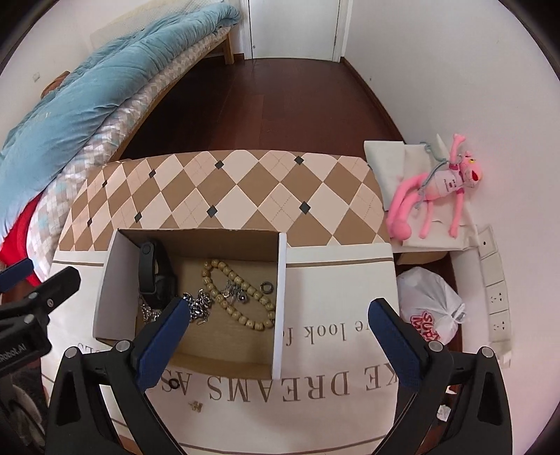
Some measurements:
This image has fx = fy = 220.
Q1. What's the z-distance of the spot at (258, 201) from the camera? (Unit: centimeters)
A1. Around 28.1 centimeters.

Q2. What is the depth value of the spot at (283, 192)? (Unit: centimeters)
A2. It's about 28.7 centimeters away.

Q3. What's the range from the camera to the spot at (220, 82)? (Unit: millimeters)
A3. The spot at (220, 82) sits about 1317 millimeters away.

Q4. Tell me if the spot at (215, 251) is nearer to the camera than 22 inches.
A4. Yep

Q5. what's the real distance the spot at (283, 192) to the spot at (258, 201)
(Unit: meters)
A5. Straight line: 0.036 meters.

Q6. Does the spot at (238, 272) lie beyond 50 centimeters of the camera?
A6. Nope

